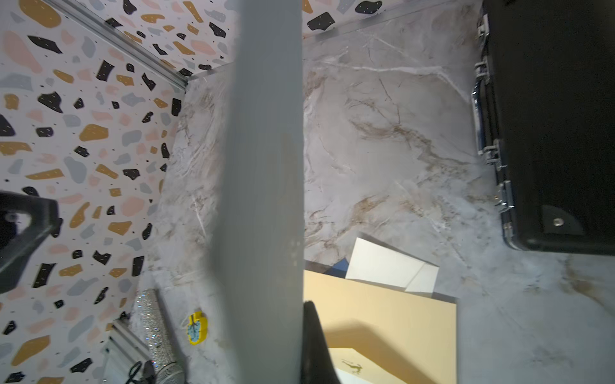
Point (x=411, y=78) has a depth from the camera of 0.346 m.
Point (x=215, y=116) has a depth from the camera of 0.588 m.
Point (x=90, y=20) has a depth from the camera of 0.538 m.
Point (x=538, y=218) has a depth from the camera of 0.199 m.
